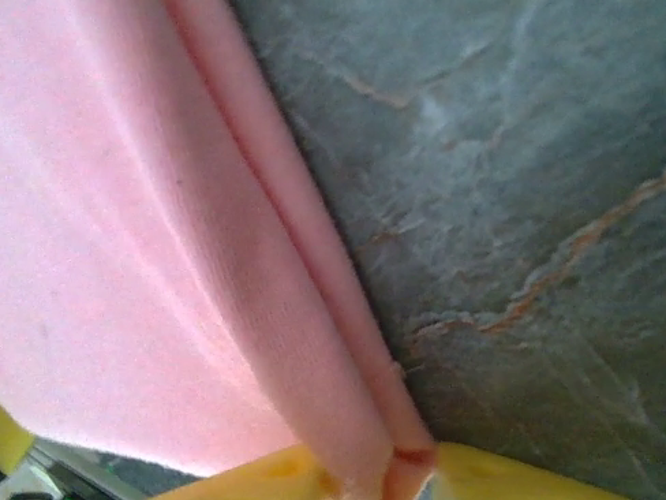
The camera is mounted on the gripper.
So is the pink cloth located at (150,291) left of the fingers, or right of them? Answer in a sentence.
In this image, the pink cloth sits on the gripper's left.

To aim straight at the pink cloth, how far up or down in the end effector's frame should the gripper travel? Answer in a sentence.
Relative to where the jaws point in the wrist view, the pink cloth is 2.6 centimetres up.

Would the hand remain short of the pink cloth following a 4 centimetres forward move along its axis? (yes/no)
no

